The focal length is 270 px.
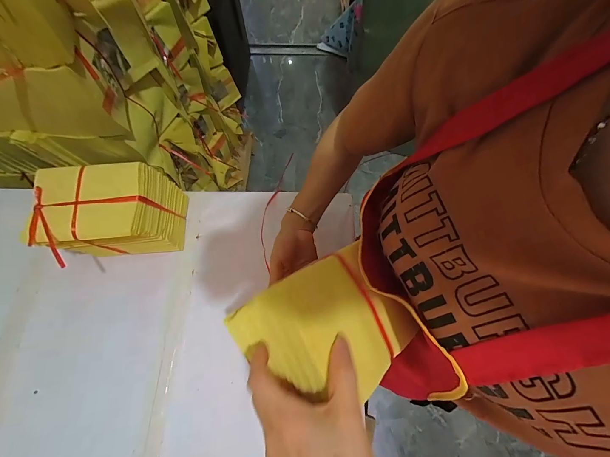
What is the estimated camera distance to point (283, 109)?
1846 millimetres

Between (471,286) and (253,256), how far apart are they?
1.189 ft

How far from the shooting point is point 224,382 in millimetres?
430

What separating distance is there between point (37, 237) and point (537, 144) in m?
0.559

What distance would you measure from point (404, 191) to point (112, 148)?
0.682 m

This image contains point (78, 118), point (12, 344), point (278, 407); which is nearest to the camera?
point (278, 407)

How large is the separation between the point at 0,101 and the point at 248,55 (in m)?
1.935

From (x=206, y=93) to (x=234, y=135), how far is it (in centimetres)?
32.5

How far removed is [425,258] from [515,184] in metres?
0.079

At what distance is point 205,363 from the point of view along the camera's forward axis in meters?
0.438

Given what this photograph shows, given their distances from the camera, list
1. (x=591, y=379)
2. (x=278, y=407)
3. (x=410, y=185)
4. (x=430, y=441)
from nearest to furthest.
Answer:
(x=591, y=379) < (x=278, y=407) < (x=410, y=185) < (x=430, y=441)

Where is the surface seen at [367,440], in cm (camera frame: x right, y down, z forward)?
(4.1, 14.0, 17.7)

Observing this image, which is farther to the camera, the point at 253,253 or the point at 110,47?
the point at 110,47

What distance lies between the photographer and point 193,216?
54.2 centimetres

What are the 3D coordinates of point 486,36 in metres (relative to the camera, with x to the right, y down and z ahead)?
(0.108, -0.113, 0.159)

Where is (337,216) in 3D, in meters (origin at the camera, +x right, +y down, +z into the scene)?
(0.065, -0.024, 0.540)

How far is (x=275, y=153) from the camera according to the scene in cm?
170.9

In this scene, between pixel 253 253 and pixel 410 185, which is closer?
pixel 410 185

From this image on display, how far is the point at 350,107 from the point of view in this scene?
365 mm

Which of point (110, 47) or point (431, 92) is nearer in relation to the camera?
point (431, 92)

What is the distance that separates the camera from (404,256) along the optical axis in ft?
0.737

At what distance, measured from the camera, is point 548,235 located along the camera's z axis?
14.4cm

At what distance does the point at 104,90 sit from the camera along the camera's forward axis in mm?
513
